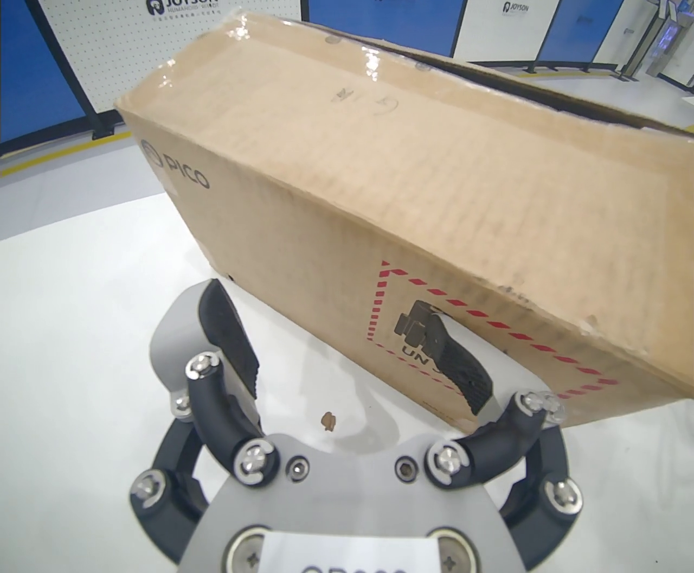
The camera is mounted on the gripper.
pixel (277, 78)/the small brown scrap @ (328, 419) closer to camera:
pixel (277, 78)
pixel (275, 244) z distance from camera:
6.2 in
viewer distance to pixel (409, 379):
7.5 in
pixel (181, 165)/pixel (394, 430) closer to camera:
pixel (181, 165)
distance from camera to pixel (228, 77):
6.0 in
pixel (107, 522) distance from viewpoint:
6.2 in
